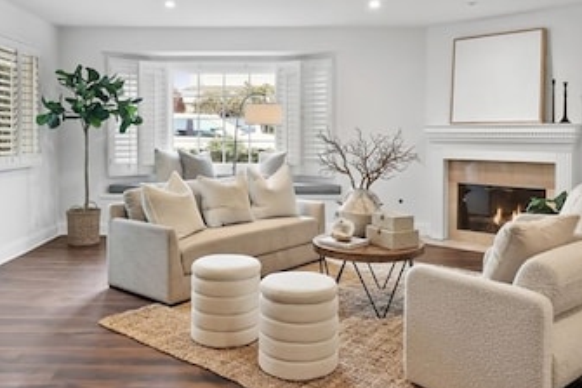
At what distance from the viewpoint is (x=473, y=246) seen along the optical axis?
6.02 metres

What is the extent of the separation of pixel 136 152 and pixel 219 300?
3826 millimetres

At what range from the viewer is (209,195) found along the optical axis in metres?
4.64

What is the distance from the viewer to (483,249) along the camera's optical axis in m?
5.87

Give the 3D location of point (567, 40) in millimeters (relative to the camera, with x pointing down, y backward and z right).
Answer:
(-1545, -5304, 2763)

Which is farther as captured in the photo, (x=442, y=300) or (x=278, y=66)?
(x=278, y=66)

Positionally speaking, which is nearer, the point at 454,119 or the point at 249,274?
the point at 249,274

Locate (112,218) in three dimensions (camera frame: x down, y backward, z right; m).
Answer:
(0.18, -4.30, -1.44)

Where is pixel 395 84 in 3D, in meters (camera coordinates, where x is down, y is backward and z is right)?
(-1.35, -6.43, 1.26)

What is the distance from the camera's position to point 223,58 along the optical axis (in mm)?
6608

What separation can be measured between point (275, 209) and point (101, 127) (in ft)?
8.67

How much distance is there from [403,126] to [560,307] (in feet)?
14.2

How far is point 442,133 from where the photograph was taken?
6113 mm

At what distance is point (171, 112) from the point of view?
22.1 ft

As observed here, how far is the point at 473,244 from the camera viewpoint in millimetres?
6059

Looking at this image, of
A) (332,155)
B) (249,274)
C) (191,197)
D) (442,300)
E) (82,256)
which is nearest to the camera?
(442,300)

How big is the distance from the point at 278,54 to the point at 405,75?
157 centimetres

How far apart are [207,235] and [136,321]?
2.94 feet

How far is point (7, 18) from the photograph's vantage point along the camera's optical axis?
4977 mm

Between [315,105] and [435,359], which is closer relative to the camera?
[435,359]

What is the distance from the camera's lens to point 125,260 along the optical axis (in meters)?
4.17

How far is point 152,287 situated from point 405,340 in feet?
6.64

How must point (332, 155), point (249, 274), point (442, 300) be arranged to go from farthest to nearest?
1. point (332, 155)
2. point (249, 274)
3. point (442, 300)
